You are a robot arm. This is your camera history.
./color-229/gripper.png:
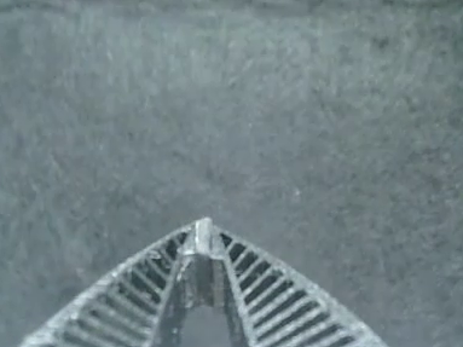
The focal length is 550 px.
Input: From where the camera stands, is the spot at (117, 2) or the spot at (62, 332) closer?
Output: The spot at (62, 332)
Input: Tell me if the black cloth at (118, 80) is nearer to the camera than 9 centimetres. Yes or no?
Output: No
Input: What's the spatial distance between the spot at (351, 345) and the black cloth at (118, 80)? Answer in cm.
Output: Roughly 9.3 centimetres
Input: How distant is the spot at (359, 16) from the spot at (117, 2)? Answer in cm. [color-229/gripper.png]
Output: Roughly 6.7 centimetres
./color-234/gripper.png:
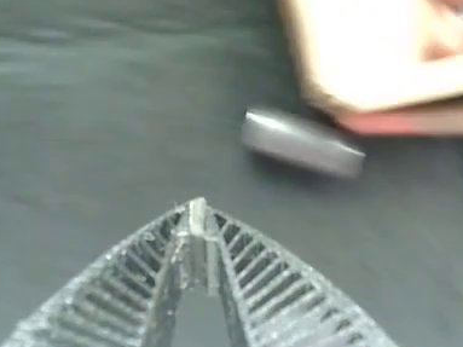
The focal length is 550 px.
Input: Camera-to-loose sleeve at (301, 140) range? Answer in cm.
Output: Roughly 18.8 centimetres
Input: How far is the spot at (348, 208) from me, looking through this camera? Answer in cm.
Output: Roughly 19.9 centimetres
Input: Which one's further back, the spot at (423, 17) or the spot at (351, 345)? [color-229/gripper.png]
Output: The spot at (423, 17)
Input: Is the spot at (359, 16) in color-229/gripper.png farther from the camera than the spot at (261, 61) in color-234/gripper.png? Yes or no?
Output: No
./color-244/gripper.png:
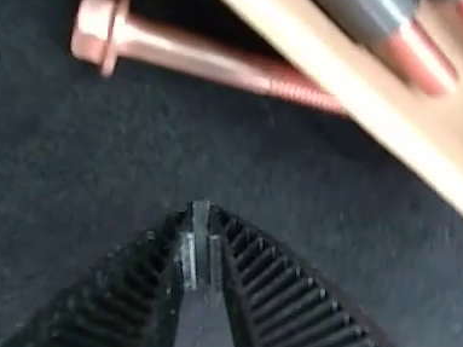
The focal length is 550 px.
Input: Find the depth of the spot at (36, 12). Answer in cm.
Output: Roughly 13.2 centimetres
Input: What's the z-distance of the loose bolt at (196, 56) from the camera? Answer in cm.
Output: Roughly 13.0 centimetres
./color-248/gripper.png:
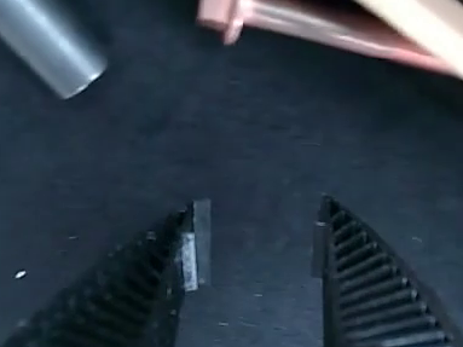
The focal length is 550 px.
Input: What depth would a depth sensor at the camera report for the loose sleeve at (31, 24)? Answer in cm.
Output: Roughly 13.6 centimetres
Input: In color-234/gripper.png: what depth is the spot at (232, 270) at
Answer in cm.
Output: Roughly 10.7 centimetres
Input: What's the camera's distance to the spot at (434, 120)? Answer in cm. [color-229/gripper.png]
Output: Roughly 14.2 centimetres
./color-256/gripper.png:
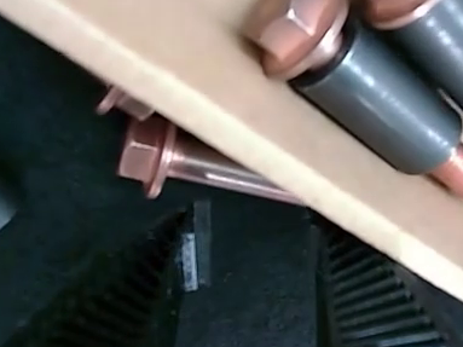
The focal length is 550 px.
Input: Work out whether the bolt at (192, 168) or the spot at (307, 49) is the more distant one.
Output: The bolt at (192, 168)
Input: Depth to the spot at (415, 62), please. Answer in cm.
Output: Roughly 11.5 centimetres
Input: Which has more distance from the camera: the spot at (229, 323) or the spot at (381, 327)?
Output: The spot at (229, 323)
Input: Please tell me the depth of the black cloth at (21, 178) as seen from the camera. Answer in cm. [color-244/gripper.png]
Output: Roughly 15.4 centimetres
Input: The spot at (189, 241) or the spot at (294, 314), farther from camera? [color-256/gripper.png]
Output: The spot at (294, 314)
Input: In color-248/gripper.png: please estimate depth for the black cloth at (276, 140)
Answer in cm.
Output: Roughly 15.1 centimetres
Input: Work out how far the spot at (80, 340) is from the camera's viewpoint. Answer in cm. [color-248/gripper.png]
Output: Roughly 8.9 centimetres
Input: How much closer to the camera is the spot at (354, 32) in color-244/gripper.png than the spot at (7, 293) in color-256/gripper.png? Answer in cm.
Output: 2.7 centimetres
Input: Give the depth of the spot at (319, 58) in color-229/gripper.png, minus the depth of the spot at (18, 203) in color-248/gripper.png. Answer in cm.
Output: -3.1 centimetres
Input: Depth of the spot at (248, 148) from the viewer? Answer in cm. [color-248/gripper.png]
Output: Roughly 15.3 centimetres
